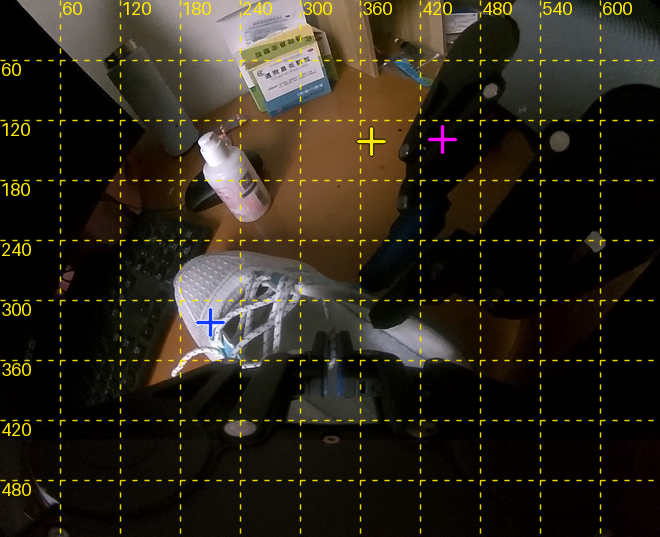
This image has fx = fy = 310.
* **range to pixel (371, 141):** 0.337 m
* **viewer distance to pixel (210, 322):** 0.200 m
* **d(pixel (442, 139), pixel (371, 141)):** 0.246 m
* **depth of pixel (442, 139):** 0.112 m
